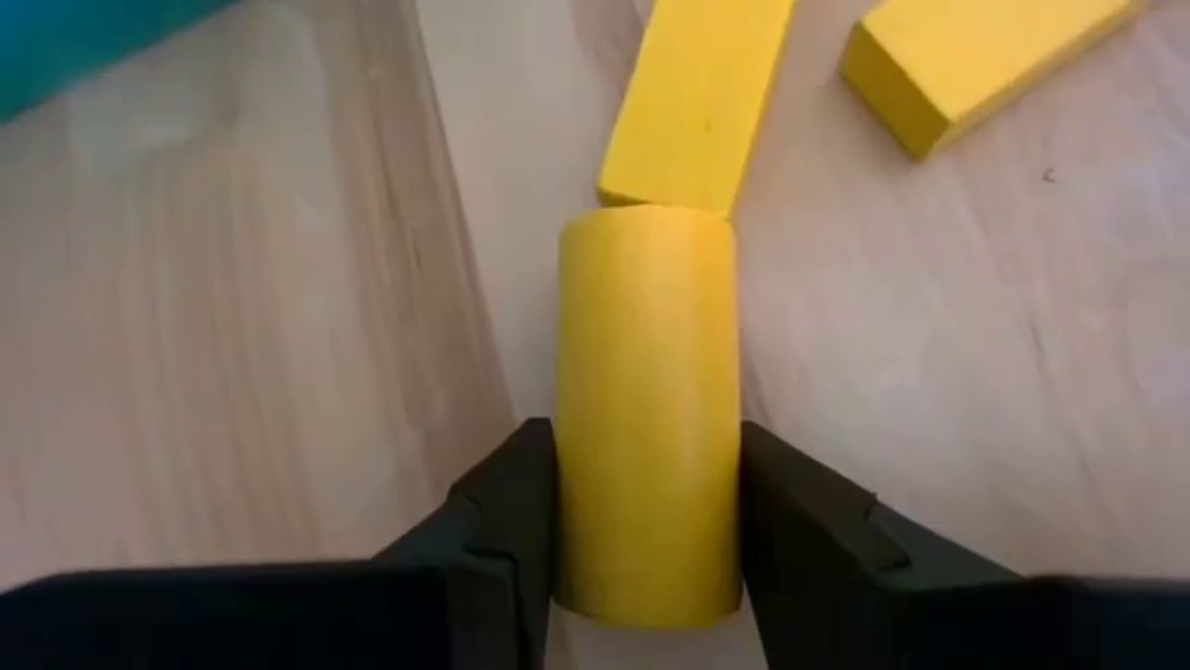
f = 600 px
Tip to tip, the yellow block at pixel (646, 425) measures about 59 mm.
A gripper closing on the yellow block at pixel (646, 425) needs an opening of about 27 mm.
